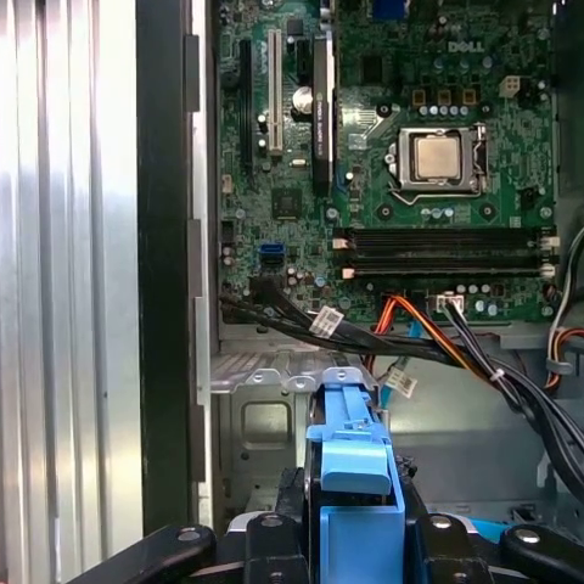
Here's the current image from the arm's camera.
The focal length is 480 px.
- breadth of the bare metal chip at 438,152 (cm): 3.4
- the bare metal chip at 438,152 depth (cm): 34.8
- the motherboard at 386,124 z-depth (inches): 13.8
